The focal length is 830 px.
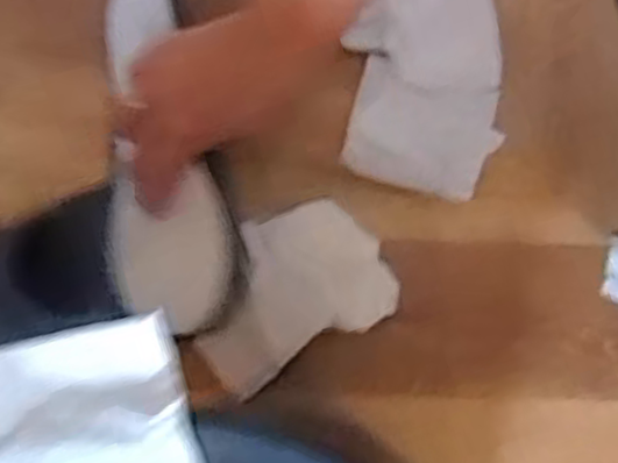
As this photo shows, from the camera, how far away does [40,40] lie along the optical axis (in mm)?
641

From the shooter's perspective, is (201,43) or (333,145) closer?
(201,43)

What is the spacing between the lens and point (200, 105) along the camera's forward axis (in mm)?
515

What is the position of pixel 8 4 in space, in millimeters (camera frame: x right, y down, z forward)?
(-226, -173, 652)

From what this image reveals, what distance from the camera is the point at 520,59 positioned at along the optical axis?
0.617 meters

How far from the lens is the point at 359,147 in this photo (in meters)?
0.602

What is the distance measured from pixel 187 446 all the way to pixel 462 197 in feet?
1.274

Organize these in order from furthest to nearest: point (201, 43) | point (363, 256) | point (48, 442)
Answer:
point (363, 256), point (201, 43), point (48, 442)

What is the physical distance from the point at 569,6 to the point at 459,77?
4.18 inches

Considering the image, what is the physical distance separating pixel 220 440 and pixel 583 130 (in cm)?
45.2

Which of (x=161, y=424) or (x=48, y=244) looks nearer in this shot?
(x=161, y=424)

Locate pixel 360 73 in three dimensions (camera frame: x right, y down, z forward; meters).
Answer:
(0.040, -0.119, 0.623)

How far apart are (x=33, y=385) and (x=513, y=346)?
1.287 feet

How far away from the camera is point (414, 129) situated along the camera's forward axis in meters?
0.605

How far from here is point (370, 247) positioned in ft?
1.915

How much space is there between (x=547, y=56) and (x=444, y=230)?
16.0 cm

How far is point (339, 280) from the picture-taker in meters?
0.568

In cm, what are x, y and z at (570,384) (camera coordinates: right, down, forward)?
(18.2, 10.6, 56.0)

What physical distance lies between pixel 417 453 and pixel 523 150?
23.4 centimetres

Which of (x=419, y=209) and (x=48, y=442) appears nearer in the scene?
(x=48, y=442)

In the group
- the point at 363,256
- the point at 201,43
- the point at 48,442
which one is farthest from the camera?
the point at 363,256

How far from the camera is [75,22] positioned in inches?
25.19

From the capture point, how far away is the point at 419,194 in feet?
1.971
